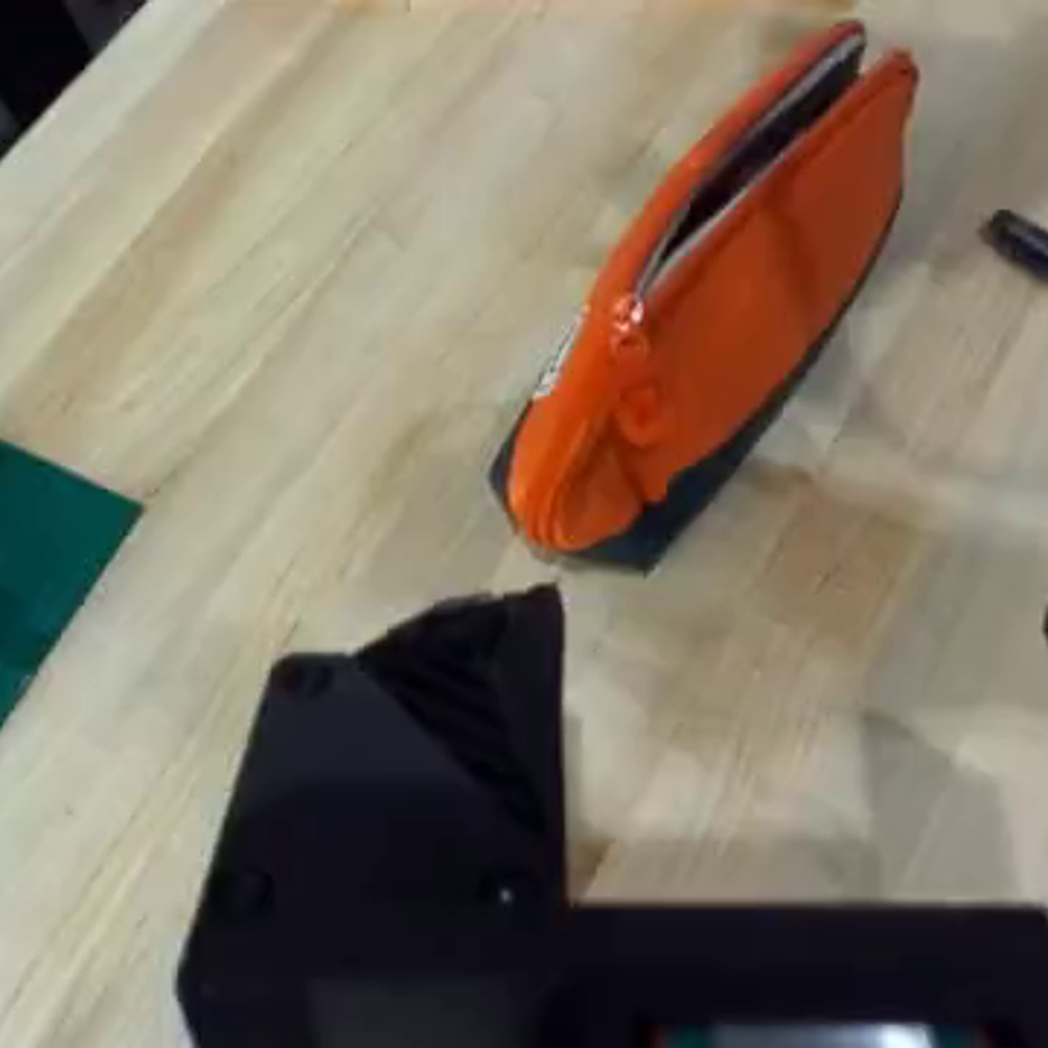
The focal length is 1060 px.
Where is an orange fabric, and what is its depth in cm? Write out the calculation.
Location: (673, 368)
Edges: (542, 544), (877, 64)
Apparent span = √((877 - 542)² + (544 - 64)²) = 585 px
Actual span ≈ 20.7 cm
Depth = focal length · actual span / apparent span = 1060 · 20.7 / 585 = 37.5 cm
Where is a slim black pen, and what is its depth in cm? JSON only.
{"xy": [1023, 243], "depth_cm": 44.4}
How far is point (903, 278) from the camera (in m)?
0.451
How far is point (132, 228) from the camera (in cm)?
48.6
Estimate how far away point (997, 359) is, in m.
0.434
